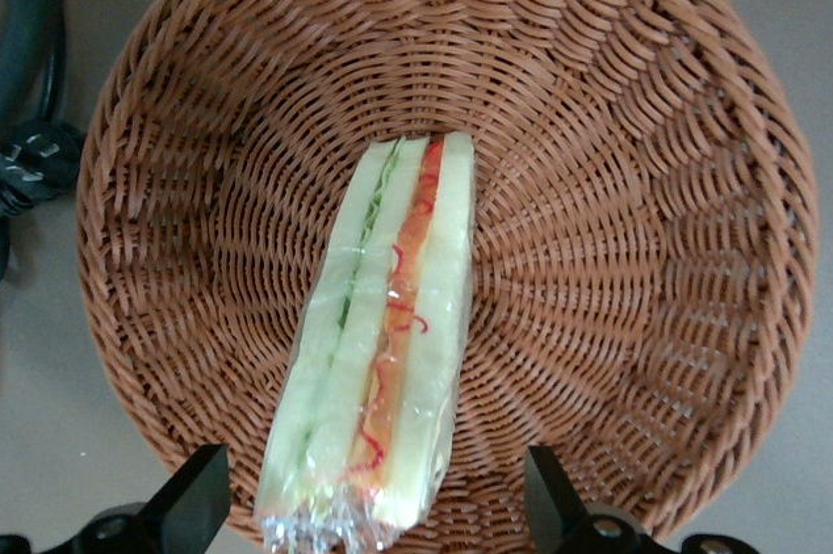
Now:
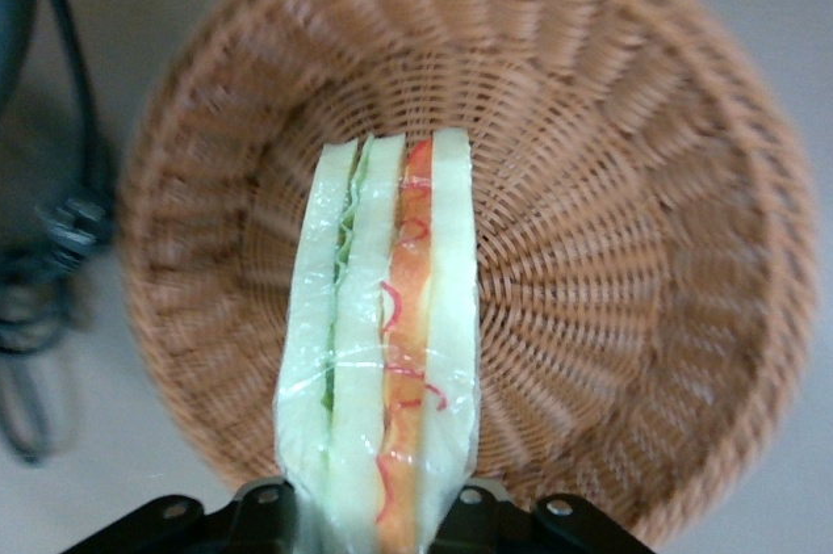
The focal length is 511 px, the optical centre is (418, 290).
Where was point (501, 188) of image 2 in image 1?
[502, 178]
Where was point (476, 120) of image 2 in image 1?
[485, 104]
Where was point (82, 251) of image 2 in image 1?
[28, 191]
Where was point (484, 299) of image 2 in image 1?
[471, 290]
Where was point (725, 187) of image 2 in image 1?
[730, 200]
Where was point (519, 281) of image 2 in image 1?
[509, 277]
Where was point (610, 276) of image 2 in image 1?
[601, 282]
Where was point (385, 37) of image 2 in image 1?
[401, 4]
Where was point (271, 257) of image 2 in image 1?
[246, 225]
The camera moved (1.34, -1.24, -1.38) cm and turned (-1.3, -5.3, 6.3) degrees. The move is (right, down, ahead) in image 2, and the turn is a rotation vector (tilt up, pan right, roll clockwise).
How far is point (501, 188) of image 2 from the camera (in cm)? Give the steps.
In image 1: (502, 178)
Lens distortion: small
Without the rotation = (502, 178) rotated by (1.3, 5.3, -6.3) degrees = (538, 152)
Parallax in x = 538 - 501 = 37 px
Pixels from centre = 538 - 418 = 120 px
Depth = (focal length * move right - pixels from centre * move ahead) / parallax = (511 * 1.34 - 120 * (-1.38)) / 37 = (684.74 - (-165.6)) / 37 = 850.34 / 37 = 23.0 cm
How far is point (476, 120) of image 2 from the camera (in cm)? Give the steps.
In image 1: (485, 104)
Lens distortion: small
Without the rotation = (485, 104) rotated by (1.3, 5.3, -6.3) degrees = (512, 79)
Parallax in y = 79 - 120 = -41 px
Pixels from centre = 79 - 290 = -211 px
Depth = (focal length * move down - pixels from centre * move ahead) / parallax = (511 * (-1.24) - (-211) * (-1.38)) / (-41) = (-633.64 - 291.18) / (-41) = -924.82 / (-41) = 22.6 cm
